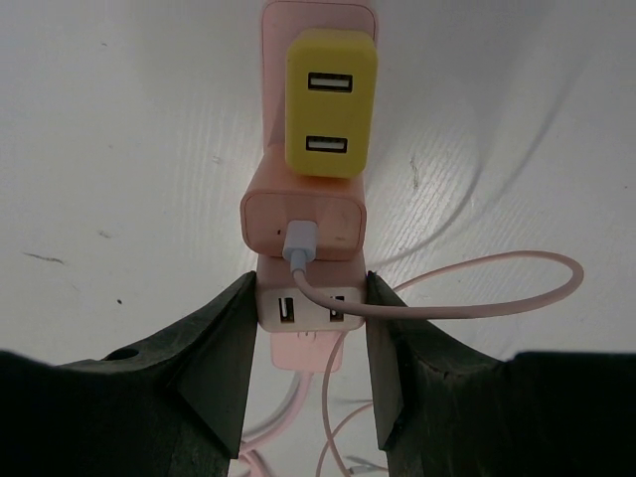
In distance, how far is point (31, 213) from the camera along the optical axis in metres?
0.223

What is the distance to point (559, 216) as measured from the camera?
0.207 meters

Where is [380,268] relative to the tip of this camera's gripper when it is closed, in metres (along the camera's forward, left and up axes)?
(0.082, -0.037, -0.001)

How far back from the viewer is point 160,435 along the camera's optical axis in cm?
6.4

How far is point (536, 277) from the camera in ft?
0.754

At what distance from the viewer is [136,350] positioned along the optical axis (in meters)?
0.079

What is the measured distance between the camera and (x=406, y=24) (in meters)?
0.162

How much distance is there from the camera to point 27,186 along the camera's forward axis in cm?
21.3

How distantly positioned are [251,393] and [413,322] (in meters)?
0.240

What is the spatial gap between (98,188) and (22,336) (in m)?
0.154

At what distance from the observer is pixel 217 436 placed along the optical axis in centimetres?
9.2

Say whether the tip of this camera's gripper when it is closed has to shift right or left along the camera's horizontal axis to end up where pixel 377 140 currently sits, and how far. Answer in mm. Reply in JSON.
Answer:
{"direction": "right", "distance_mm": 30}

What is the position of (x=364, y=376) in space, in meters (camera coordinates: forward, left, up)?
(0.283, -0.028, -0.101)

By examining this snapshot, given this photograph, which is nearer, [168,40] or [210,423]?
[210,423]

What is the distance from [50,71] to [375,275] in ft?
0.579

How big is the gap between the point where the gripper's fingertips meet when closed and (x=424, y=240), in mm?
94

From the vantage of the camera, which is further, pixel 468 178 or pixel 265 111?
pixel 468 178

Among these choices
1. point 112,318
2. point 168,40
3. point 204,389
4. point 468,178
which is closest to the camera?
point 204,389

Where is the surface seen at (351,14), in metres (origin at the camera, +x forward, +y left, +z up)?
(0.148, -0.010, 0.085)

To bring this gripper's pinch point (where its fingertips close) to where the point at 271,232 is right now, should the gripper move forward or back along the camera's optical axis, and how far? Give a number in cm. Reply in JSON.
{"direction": "back", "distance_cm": 2.1}

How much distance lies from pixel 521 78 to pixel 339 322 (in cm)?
13.4

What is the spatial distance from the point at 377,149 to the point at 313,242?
3.54 inches

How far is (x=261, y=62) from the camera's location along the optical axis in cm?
16.4

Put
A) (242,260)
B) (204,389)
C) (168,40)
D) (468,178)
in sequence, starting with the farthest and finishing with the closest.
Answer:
1. (242,260)
2. (468,178)
3. (168,40)
4. (204,389)

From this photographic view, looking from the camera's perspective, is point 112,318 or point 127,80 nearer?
point 127,80

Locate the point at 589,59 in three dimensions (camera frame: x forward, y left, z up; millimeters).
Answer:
(166, -113, 76)

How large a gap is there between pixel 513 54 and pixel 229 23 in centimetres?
12.3
